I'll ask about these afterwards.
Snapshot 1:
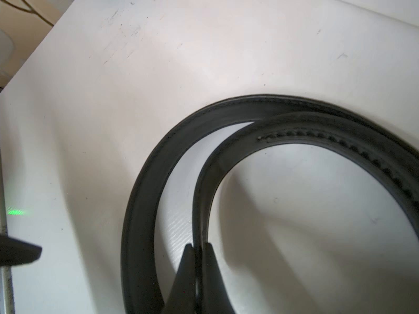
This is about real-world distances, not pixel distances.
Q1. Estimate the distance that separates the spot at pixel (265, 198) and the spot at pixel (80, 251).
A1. 18.3 cm

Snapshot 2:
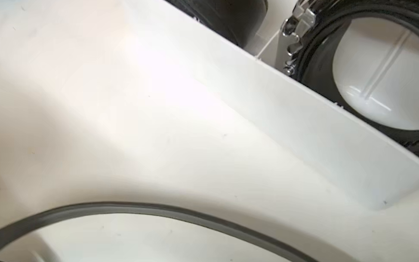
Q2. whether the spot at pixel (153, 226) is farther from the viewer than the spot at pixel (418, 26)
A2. yep

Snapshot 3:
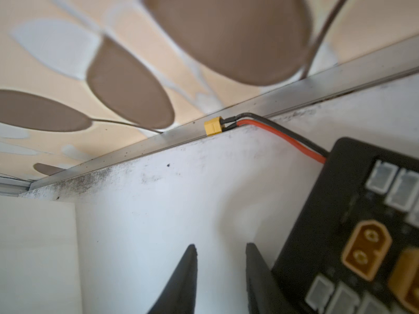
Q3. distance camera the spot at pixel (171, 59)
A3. 12.5 cm

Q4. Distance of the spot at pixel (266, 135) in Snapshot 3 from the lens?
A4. 11.7 cm

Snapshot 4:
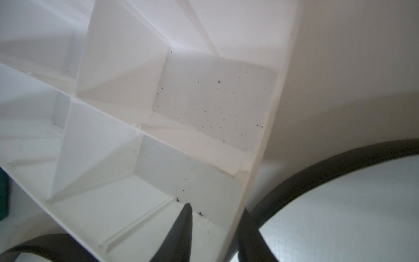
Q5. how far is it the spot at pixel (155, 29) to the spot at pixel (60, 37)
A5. 17.7 cm

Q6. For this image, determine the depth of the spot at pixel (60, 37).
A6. 21.5 cm

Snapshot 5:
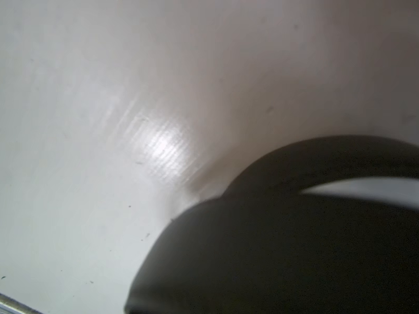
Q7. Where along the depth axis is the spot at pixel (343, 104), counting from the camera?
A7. 7.1 cm

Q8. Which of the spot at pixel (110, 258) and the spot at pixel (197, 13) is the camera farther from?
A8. the spot at pixel (110, 258)

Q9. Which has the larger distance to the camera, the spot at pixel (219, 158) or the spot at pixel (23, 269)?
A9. the spot at pixel (23, 269)

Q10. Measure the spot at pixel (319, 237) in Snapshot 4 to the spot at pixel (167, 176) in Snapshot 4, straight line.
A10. 15.8 cm

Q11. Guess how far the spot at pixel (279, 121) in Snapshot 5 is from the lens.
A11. 7.6 cm

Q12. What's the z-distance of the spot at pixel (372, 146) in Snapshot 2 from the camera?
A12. 20.1 cm

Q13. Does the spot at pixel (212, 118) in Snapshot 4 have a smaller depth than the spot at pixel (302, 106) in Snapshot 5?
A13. nope

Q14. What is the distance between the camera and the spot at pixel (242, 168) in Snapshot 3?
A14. 11.8 cm

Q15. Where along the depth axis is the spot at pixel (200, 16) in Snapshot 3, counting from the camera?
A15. 9.9 cm

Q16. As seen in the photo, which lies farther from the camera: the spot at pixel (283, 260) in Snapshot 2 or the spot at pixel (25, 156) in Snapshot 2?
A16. the spot at pixel (25, 156) in Snapshot 2

